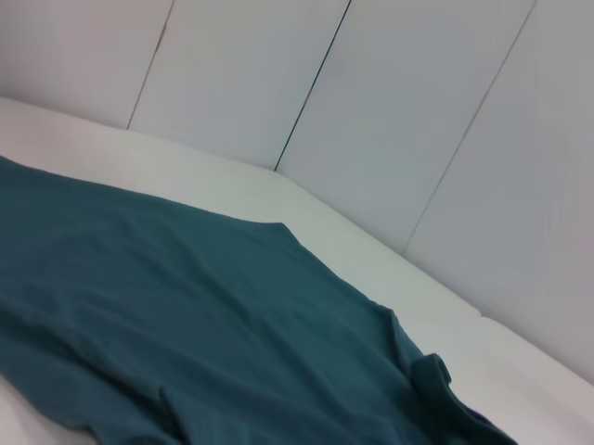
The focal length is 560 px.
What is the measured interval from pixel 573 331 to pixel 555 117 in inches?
13.41

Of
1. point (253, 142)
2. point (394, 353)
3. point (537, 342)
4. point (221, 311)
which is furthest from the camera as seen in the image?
point (253, 142)

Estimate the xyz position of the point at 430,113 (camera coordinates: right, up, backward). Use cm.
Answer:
(26.3, 21.5, -107.6)

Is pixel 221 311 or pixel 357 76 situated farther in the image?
pixel 357 76

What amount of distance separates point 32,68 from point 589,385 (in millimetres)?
951

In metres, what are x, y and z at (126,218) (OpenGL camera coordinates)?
(-0.178, 0.009, -0.613)

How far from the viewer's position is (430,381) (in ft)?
1.610

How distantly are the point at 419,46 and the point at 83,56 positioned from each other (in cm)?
61.9

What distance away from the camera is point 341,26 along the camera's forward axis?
124.7 cm

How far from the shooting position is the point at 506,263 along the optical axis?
3.100 ft

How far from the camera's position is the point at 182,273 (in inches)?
21.49

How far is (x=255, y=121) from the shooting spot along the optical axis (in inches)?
47.78

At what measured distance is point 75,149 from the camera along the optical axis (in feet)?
2.544

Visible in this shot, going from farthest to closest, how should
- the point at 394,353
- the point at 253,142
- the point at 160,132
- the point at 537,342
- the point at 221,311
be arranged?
the point at 253,142 → the point at 160,132 → the point at 537,342 → the point at 394,353 → the point at 221,311

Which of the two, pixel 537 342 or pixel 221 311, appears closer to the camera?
pixel 221 311

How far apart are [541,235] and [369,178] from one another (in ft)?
1.168

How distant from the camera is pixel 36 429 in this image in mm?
293

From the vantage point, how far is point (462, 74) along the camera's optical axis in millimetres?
1040

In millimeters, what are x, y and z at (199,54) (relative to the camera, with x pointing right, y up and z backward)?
(-171, 321, -1054)

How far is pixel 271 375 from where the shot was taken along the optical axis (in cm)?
44.0

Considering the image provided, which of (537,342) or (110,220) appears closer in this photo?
(110,220)

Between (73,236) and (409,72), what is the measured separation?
80.0cm

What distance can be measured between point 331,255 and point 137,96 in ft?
1.512
